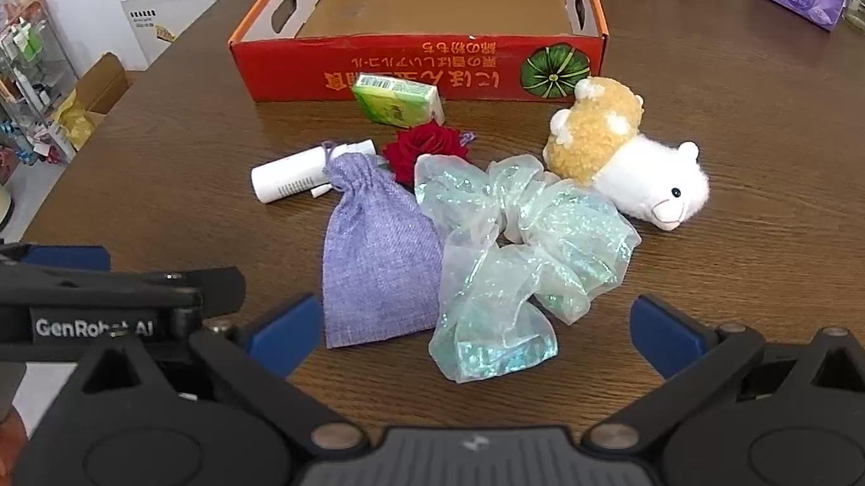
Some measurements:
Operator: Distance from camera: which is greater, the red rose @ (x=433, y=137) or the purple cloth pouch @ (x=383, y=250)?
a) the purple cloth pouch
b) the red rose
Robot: b)
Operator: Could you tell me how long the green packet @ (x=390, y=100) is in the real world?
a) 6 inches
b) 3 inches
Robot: b)
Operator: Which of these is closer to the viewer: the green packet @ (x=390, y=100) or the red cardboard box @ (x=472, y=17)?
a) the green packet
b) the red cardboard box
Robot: a)
